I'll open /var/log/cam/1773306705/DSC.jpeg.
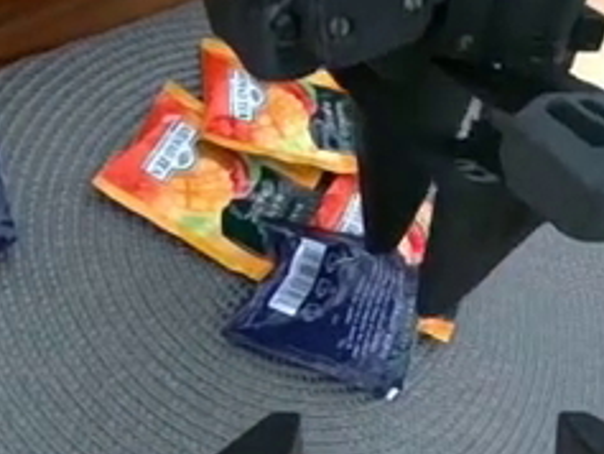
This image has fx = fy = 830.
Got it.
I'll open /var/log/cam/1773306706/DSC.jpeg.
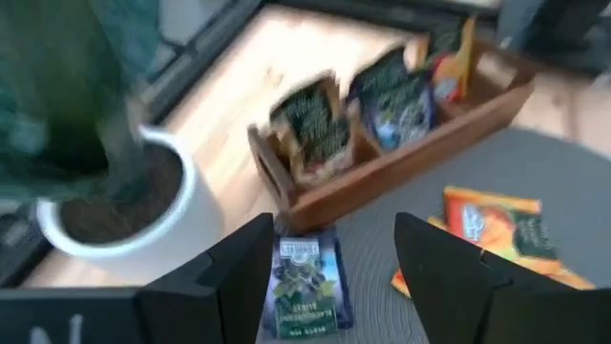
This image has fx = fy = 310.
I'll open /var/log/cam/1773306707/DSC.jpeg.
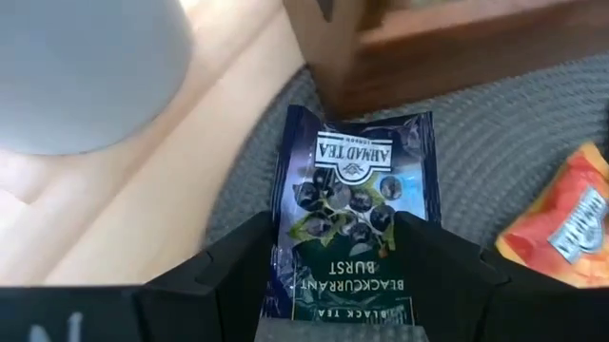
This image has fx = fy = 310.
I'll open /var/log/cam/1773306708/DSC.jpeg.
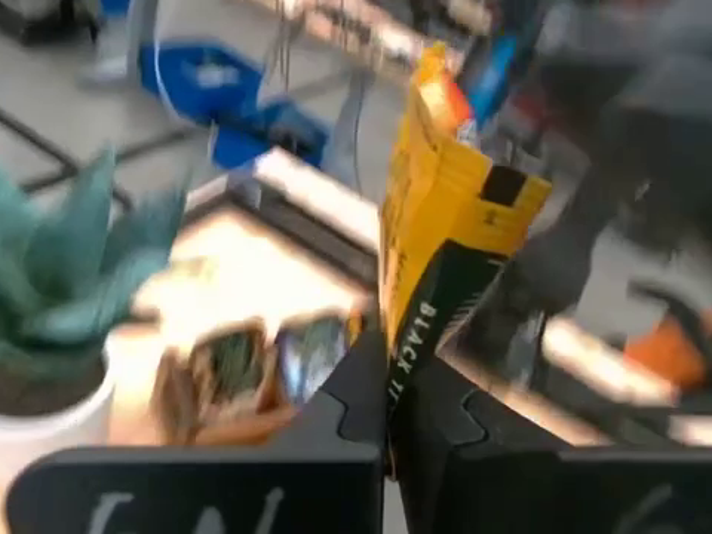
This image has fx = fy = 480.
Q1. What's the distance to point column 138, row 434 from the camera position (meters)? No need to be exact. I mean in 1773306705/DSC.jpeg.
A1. 0.28 m.

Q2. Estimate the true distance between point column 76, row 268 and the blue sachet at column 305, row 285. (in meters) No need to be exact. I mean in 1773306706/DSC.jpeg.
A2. 0.18 m.

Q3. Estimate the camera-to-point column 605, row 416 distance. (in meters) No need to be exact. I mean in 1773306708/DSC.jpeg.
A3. 0.55 m.

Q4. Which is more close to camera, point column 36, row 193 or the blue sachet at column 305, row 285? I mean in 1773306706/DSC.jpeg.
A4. Point column 36, row 193.

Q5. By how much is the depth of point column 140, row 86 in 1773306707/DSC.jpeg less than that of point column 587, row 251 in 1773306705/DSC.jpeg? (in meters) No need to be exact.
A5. 0.31 m.

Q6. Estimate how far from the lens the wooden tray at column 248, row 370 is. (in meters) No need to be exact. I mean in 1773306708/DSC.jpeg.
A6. 0.35 m.

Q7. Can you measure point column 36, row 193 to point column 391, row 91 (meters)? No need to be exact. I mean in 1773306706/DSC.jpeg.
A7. 0.22 m.

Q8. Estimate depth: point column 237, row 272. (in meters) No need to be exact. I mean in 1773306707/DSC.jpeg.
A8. 0.07 m.

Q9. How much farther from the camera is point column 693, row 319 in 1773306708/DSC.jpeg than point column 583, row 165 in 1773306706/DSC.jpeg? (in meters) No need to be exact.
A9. 1.57 m.

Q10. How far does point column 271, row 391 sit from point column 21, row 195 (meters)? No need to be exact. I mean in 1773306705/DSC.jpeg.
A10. 0.12 m.

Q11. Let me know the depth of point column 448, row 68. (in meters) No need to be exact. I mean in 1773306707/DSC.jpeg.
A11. 0.11 m.

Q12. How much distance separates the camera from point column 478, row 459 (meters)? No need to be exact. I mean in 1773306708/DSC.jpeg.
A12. 0.06 m.

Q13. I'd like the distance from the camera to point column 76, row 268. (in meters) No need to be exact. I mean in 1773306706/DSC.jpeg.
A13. 0.24 m.

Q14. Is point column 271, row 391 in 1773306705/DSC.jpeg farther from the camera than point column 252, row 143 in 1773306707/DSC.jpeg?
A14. Yes.

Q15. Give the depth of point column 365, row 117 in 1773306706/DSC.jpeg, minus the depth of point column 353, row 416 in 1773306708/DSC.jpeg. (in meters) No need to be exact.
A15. 0.18 m.

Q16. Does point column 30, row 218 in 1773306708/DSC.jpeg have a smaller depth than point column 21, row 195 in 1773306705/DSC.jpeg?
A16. Yes.

